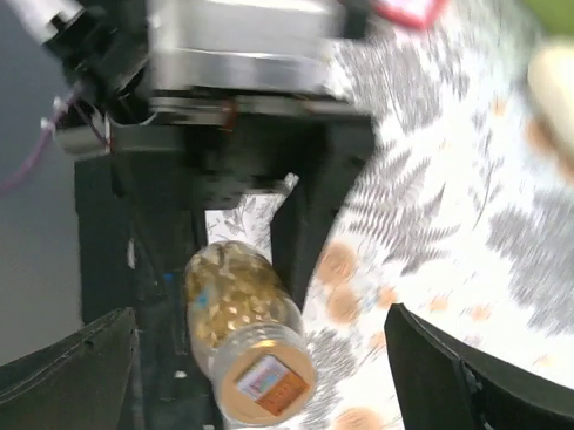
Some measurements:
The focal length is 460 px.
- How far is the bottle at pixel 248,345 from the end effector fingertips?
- roughly 2.6cm
